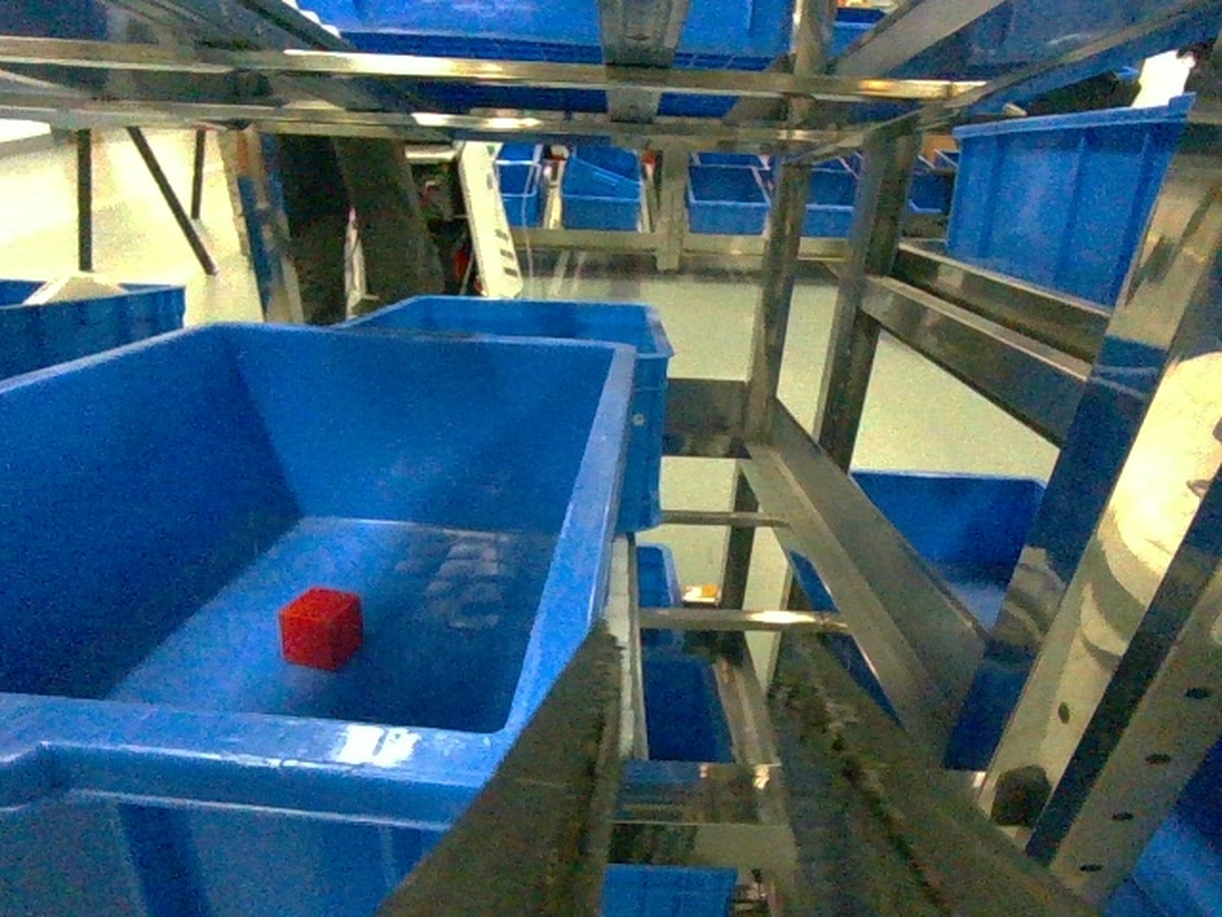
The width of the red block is 2 inches.
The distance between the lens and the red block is 18 inches.
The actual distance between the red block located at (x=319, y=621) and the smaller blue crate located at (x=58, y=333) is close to 24 inches.
